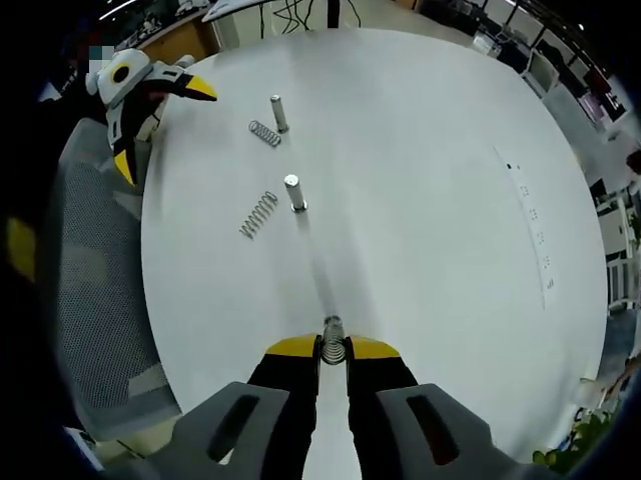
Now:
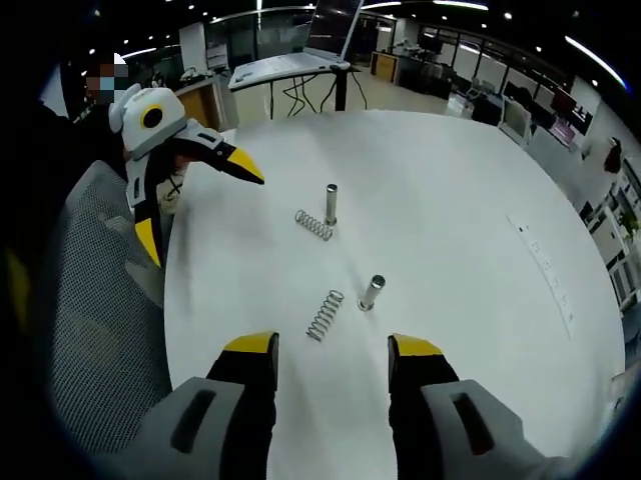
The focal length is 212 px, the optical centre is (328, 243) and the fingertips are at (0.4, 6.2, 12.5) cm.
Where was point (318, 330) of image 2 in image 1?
[251, 228]
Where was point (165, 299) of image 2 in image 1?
[143, 212]
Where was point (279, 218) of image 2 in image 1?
[237, 129]
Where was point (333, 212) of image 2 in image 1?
[283, 120]
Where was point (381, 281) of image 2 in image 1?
[295, 179]
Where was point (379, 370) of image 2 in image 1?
[303, 271]
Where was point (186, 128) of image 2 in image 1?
[153, 70]
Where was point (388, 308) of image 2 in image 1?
[322, 211]
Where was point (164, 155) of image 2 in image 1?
[138, 97]
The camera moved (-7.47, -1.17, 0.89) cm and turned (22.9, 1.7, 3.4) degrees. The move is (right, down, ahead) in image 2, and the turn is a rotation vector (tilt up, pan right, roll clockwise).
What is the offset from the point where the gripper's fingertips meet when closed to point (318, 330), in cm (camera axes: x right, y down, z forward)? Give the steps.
In image 1: (251, 228)
Lens distortion: small
Corrected for the turn = (251, 228) rotated by (-22.9, -1.7, -3.4) degrees = (241, 321)
Parallax in x = 241 − 318 = -77 px
Pixels from centre = 241 − 328 = -87 px
Depth = (focal length × move right − pixels from centre × move ahead) / parallax = (212 × (-7.47) − (-87) × 0.89) / (-77) = (-1583.64 − (-77.43)) / (-77) = -1506.21 / (-77) = 19.6 cm
Right of the camera ≈ -1.0 cm
Down from the camera ≈ 8.5 cm
Offset = (right, down, depth) − fingertips = (-1.0, 8.5, 19.6) − (0.4, 6.2, 12.5) = (-1.4, 2.3, 7.1) cm
Is that point where the fingertips would close? no
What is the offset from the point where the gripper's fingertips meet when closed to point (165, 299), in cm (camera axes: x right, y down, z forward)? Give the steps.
In image 1: (143, 212)
Lens distortion: too large to triangulate
Depth by eye ≈ 19.8 cm
Right of the camera ≈ -20.1 cm
Down from the camera ≈ 6.9 cm
Offset = (right, down, depth) − fingertips = (-20.1, 6.9, 19.8) − (0.4, 6.2, 12.5) = (-20.5, 0.7, 7.3) cm
Is that point where the fingertips would close? no
